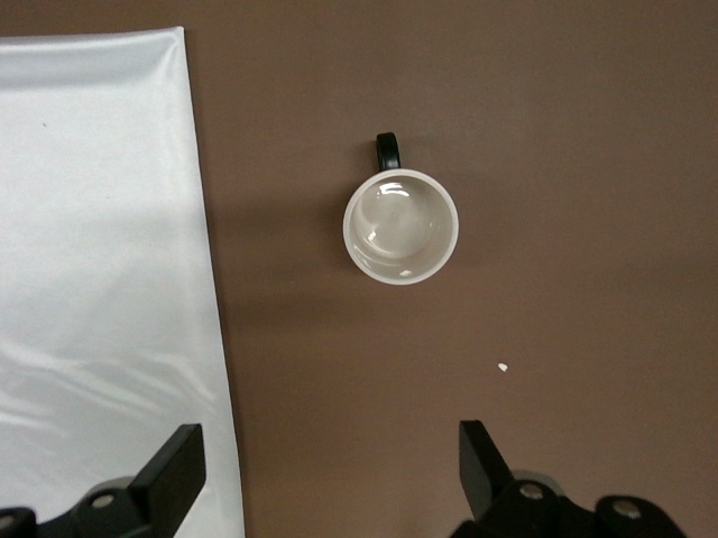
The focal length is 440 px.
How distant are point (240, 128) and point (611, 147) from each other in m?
0.370

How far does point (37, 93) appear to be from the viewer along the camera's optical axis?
0.425 meters

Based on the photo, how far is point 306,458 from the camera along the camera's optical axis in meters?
0.511

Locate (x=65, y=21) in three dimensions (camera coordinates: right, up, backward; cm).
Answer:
(-28.3, 23.8, -41.1)

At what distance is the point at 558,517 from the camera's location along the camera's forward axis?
0.318ft

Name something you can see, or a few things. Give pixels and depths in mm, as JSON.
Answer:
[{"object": "white mug", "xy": [401, 226], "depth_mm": 446}, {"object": "small pale crumb", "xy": [502, 368], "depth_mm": 482}]

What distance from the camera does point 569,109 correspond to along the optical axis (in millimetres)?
421

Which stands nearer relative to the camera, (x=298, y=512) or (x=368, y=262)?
(x=368, y=262)

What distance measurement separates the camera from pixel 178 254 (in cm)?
45.8

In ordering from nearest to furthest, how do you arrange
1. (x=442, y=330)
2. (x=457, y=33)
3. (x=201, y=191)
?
1. (x=457, y=33)
2. (x=201, y=191)
3. (x=442, y=330)

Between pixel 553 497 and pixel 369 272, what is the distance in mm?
292

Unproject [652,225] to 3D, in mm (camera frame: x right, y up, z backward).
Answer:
(300, 46, -444)

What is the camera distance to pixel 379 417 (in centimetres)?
49.7

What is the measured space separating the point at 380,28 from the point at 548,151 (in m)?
0.202

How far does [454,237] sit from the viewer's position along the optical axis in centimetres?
38.7

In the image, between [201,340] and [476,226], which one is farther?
[201,340]

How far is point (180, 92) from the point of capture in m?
0.423

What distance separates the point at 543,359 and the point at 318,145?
1.098 feet
